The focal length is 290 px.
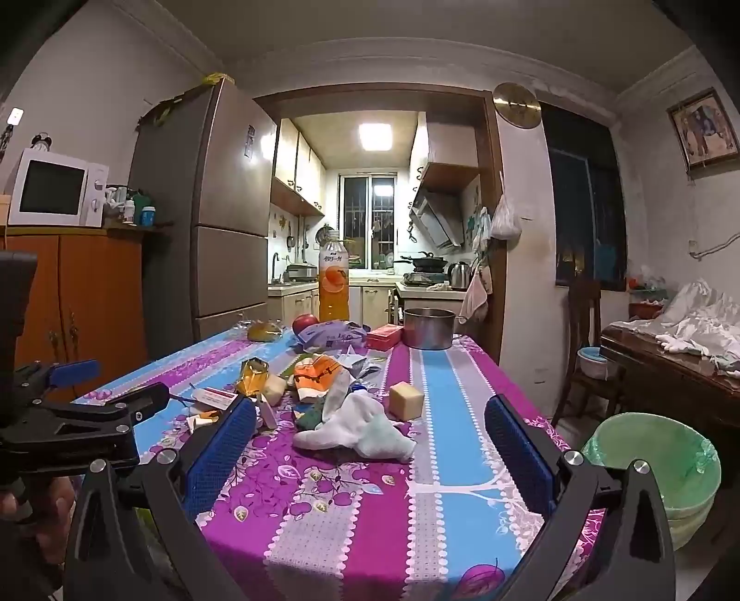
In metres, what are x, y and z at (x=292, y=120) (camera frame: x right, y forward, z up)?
(-0.711, 2.098, 1.798)

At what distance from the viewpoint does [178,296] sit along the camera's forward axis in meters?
0.92

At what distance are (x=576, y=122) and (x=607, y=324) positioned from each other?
1.54 meters

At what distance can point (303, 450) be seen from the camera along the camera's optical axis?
0.29 metres

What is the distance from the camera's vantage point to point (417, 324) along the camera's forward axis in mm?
708

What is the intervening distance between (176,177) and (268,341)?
32.52 inches

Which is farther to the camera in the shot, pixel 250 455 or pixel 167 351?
pixel 167 351

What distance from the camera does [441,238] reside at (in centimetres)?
266.0

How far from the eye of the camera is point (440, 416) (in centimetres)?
37.4

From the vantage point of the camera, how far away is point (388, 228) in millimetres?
3751

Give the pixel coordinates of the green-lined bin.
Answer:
(662, 467)

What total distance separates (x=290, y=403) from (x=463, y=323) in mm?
1441

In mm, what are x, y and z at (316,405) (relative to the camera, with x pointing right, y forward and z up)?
(-64, 330, -109)

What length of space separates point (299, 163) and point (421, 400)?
8.811ft

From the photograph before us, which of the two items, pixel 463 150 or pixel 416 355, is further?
pixel 463 150

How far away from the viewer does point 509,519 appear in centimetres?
17.5

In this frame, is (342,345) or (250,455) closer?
(250,455)

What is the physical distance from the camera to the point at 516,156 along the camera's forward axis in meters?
1.34
